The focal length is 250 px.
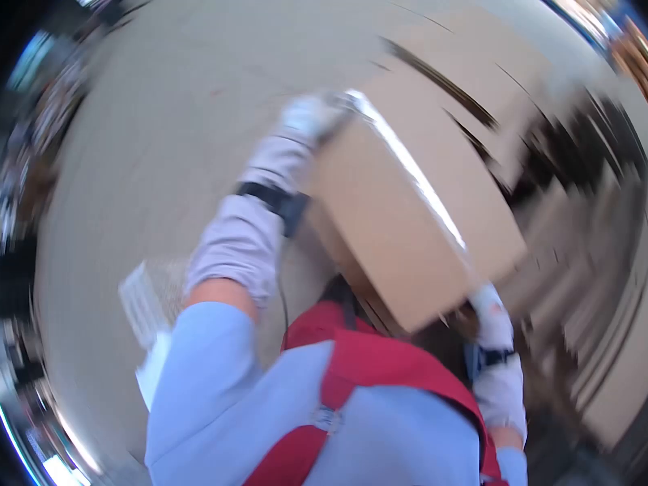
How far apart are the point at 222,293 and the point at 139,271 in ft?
3.39

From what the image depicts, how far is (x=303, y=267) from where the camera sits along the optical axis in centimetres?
118.5

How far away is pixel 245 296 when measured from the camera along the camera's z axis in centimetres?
25.3

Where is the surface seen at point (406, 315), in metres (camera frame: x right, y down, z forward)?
(0.133, 0.117, 0.376)

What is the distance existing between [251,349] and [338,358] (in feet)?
0.29

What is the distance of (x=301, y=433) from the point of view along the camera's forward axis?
139 mm

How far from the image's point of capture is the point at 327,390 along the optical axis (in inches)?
7.24

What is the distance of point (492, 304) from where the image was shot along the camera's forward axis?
1.208 feet

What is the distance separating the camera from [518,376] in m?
0.28

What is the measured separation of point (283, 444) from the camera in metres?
0.13

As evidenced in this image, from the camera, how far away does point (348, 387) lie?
0.625 ft

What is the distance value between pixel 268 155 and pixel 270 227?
100mm

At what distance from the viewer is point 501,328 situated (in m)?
0.34

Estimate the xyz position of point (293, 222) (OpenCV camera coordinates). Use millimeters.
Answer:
(-44, -30, 362)

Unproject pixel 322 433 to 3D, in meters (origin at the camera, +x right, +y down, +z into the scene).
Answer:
(-0.004, 0.137, 0.141)
